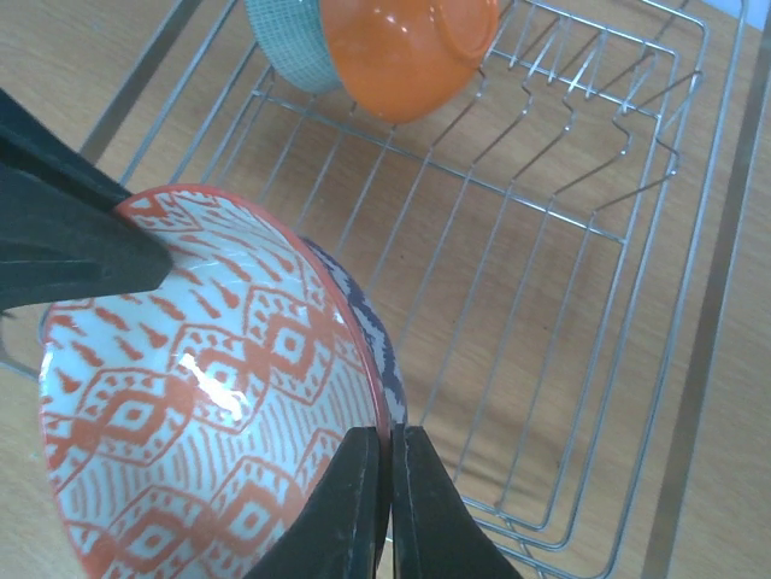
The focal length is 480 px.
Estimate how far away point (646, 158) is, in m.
0.36
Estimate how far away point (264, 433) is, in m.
0.16
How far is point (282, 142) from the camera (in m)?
0.35
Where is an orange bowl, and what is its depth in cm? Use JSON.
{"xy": [404, 50], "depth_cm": 25.0}
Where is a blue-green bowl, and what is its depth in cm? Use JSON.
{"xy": [290, 41], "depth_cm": 25.0}
